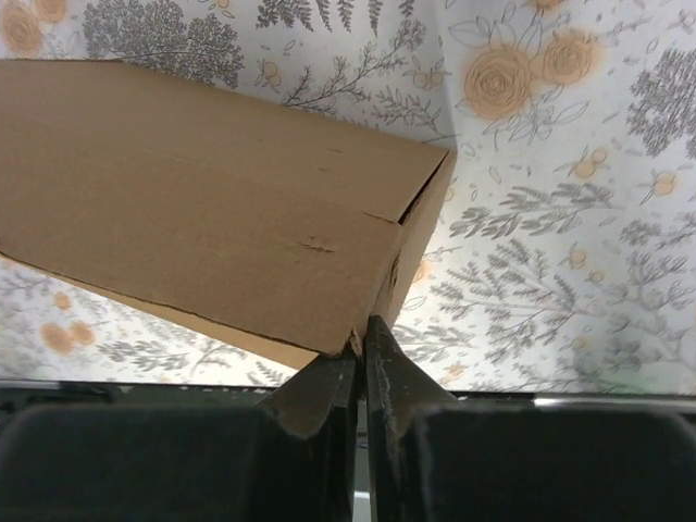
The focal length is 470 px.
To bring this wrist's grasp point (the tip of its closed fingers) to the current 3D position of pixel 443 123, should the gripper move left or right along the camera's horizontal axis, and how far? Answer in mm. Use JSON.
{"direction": "right", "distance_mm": 58}

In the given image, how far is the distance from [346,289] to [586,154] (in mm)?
233

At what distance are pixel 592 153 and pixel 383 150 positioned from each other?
138 mm

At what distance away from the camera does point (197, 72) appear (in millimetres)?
346

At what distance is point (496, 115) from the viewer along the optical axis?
0.297m

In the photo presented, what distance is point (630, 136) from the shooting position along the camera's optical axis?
27.8 cm

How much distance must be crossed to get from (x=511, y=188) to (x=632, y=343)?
0.144 metres

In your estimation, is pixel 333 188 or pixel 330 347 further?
pixel 333 188

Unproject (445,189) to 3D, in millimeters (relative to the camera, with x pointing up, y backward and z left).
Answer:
(46, -302, -63)

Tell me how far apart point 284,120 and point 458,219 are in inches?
5.39

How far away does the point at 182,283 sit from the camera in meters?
0.129

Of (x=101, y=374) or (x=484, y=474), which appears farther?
(x=101, y=374)

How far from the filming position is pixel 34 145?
169 millimetres

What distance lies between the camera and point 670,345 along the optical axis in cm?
32.0

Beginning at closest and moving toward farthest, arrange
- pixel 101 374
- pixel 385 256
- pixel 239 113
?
pixel 385 256, pixel 239 113, pixel 101 374

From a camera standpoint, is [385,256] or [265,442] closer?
[265,442]

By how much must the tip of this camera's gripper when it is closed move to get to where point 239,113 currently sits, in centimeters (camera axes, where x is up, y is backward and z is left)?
(10.3, -11.9, 6.6)

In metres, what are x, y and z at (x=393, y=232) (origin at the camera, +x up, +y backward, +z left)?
(0.009, -0.146, -0.014)

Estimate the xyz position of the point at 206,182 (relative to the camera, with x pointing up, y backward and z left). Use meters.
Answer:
(0.026, -0.160, 0.047)

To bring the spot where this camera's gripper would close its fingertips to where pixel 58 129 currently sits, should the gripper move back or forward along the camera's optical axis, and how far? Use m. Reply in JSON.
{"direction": "forward", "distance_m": 0.026}

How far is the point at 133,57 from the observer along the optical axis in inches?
14.03

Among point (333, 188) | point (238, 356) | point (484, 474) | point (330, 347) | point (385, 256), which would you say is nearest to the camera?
point (484, 474)

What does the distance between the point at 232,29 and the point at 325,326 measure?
281mm

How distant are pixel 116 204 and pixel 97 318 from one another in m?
0.383

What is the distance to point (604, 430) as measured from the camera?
0.103 ft

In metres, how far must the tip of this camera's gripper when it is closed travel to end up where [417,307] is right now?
0.225

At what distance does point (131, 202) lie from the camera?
152 millimetres
